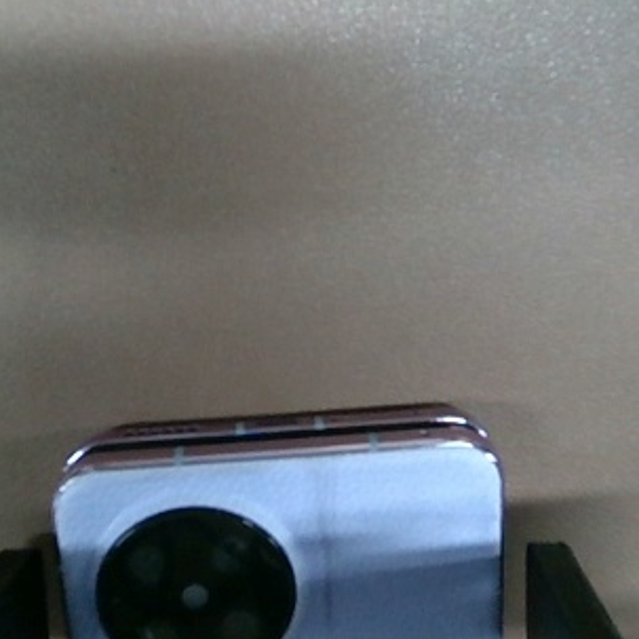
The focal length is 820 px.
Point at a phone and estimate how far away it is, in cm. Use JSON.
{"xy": [281, 576], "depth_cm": 13.4}
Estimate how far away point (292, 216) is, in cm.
13.5
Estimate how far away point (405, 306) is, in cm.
14.0
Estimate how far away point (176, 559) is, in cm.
13.2
